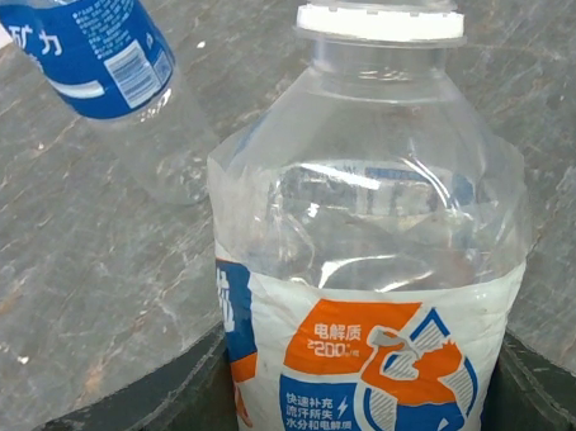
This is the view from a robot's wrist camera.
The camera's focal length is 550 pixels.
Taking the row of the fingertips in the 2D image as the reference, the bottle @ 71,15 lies above it.
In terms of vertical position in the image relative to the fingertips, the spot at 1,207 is further up.
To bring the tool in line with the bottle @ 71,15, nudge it left.
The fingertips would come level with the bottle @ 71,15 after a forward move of 169mm.
